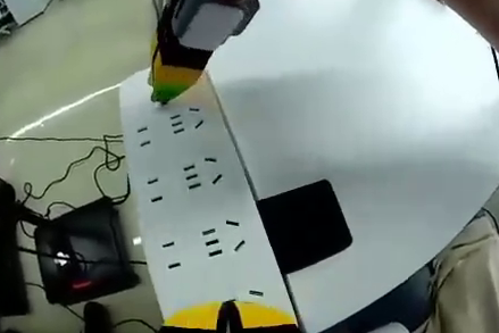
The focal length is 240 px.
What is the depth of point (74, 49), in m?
1.279
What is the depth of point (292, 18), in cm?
22.9
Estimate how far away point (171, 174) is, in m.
0.148
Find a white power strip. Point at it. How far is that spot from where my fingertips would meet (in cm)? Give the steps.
Where the fingertips would meet: at (219, 283), depth ≈ 12.4 cm
White power strip: at (209, 254), depth ≈ 13.2 cm
Forward = object depth - fingertip depth = 13.2 - 12.4 = 0.8 cm
Right of the fingertips ≈ -0.6 cm
Down from the fingertips ≈ -1.5 cm
Distance = √(forward² + right² + down²) = √(0.8² + (-0.6)² + (-1.5)²) = 1.8 cm
